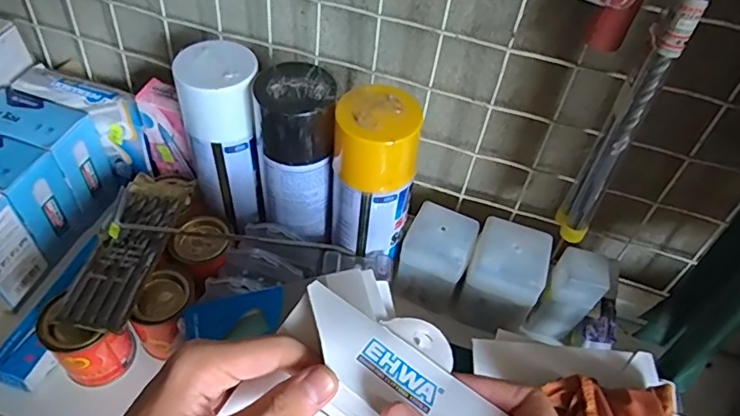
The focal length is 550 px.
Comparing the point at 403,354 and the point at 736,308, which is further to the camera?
the point at 736,308

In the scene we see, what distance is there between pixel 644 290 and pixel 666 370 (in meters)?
0.12

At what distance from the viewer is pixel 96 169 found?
21.00 inches

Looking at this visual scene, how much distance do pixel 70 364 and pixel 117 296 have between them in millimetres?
59

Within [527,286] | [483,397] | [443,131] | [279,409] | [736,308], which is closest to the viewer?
[279,409]

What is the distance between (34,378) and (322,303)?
313 mm

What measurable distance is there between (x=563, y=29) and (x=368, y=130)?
166 mm

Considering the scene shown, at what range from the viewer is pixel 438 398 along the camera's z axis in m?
0.26

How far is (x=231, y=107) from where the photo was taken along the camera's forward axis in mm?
413

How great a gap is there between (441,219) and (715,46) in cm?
24.2

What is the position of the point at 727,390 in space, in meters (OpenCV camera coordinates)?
(0.313, 0.160, 0.478)

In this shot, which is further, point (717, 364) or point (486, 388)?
point (717, 364)

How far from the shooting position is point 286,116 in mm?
387

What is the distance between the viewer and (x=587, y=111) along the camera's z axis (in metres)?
0.44

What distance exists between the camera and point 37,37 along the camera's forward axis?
1.881ft

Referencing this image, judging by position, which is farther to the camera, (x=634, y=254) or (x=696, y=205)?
(x=634, y=254)

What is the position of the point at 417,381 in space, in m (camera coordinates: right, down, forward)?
(0.023, 0.084, 0.265)

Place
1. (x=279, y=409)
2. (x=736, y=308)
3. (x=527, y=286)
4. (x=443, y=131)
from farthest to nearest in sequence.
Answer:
(x=443, y=131) > (x=527, y=286) > (x=736, y=308) > (x=279, y=409)

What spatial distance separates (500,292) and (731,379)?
0.22 metres

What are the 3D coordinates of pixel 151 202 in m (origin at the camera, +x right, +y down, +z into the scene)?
(-0.194, -0.004, 0.484)

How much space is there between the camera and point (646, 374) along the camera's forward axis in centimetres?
38.3

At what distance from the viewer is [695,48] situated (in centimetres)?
41.0

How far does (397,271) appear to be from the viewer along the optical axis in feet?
1.64
